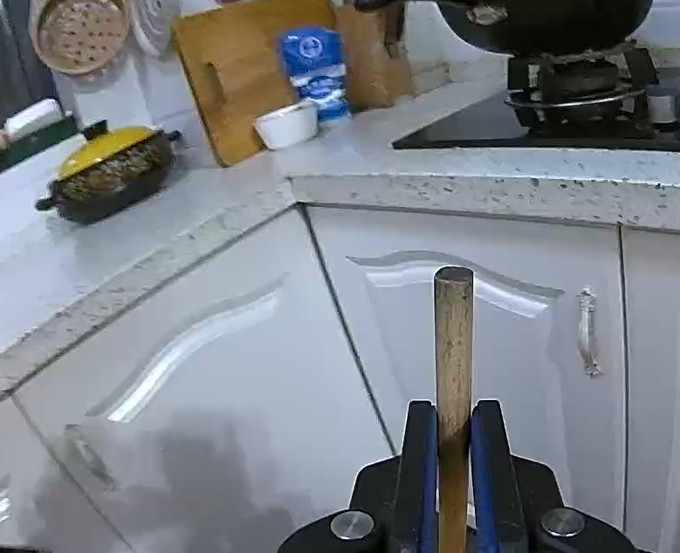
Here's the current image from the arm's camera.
Estimate the camera's range to pixel (662, 531). Answer: Estimated at 22.2 in.
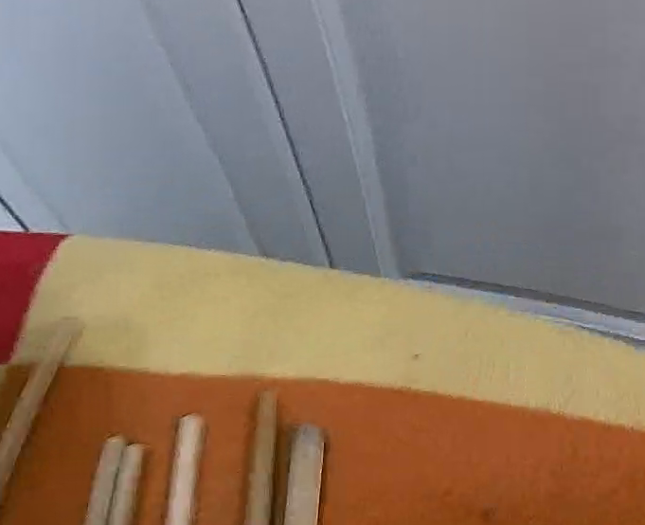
Estimate the camera's range to pixel (261, 383). Answer: Estimated at 6.1 in.
